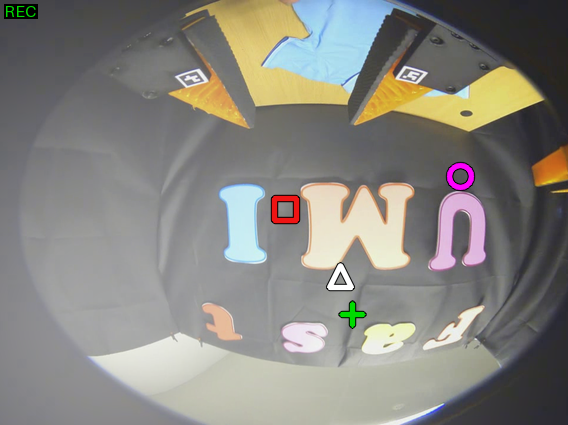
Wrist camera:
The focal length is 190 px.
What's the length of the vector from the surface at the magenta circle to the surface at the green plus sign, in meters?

About 0.684 meters.

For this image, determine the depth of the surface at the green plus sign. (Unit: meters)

About 0.583 meters.

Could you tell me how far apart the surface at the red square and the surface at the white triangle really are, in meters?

About 0.310 meters.

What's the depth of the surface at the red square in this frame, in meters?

About 0.589 meters.

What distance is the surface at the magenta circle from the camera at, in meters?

About 0.410 meters.

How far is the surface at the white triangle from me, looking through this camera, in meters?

About 0.575 meters.

